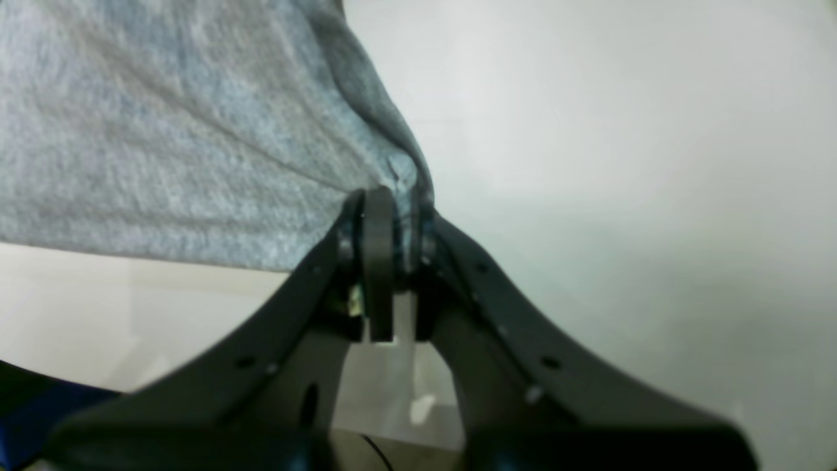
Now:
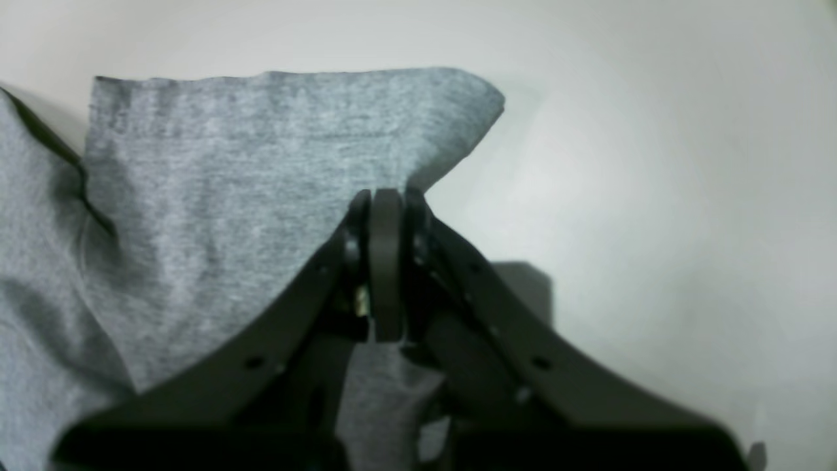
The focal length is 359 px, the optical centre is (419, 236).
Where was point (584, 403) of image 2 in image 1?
on the gripper
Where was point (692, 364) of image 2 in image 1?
out of view
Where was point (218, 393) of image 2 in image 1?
on the gripper
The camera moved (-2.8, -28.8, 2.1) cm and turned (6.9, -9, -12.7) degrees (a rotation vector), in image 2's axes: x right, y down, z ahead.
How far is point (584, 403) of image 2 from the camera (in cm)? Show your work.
Match in image 1: it moves with the camera, so can't triangulate
Depth ≈ 5.0 cm
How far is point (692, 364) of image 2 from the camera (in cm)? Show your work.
Match in image 1: out of view, so can't triangulate
Depth ≈ 12.6 cm
